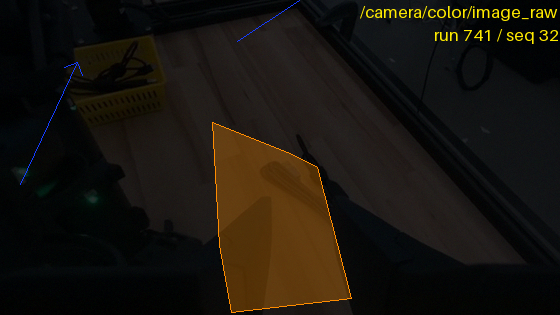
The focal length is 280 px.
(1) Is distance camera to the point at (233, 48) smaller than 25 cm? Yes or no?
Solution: No.
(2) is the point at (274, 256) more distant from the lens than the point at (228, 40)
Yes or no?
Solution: No.
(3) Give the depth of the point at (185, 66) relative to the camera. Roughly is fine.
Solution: 48 cm.
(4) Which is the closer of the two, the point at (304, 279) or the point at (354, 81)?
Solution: The point at (304, 279).
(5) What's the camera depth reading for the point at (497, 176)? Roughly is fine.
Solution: 144 cm.
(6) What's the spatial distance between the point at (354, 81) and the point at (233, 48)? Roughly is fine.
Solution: 23 cm.
